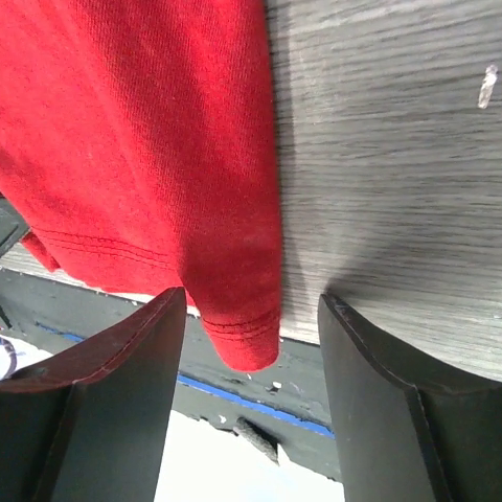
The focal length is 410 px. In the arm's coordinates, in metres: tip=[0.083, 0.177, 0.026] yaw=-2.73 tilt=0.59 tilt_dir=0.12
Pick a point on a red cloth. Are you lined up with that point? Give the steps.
Red cloth: pixel (115, 115)
Where the gripper would land: (250, 299)
Offset right in the picture: about -0.038 m
Offset up in the picture: about 0.065 m
Picture right, in the arm's axes = (cos(yaw), sin(yaw)) = (cos(-2.73), sin(-2.73)) = (-0.916, -0.400)
Picture up, in the arm's axes = (-sin(yaw), cos(yaw)) = (0.400, -0.916)
Move = offset right * picture right + offset up * picture up = -0.038 * (-0.916, -0.400) + 0.065 * (0.400, -0.916) = (0.061, -0.044) m
Target = tip + move = (0.083, 0.177) + (0.061, -0.044) = (0.144, 0.133) m
Distance to move = sqrt(0.061^2 + (-0.044)^2) = 0.075 m
Lined up (within 0.02 m)? 0.075 >= 0.02, so no
